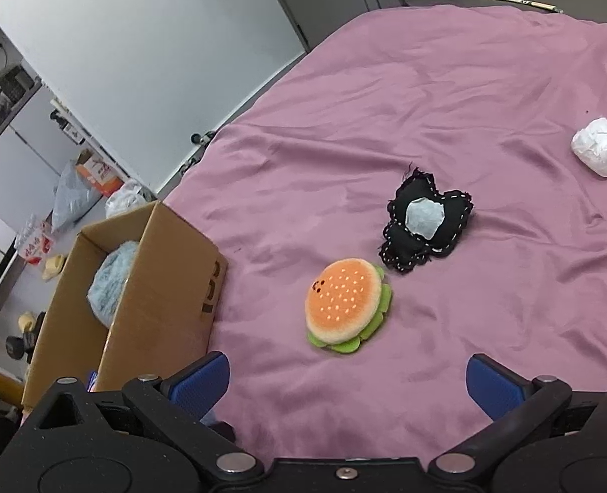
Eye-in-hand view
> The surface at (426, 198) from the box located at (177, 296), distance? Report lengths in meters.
Around 0.196 m, point to point.
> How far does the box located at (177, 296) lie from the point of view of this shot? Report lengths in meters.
Roughly 0.277 m.
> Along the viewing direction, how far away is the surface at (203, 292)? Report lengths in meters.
0.301 m, roughly.
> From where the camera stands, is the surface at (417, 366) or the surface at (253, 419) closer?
The surface at (417, 366), I think.
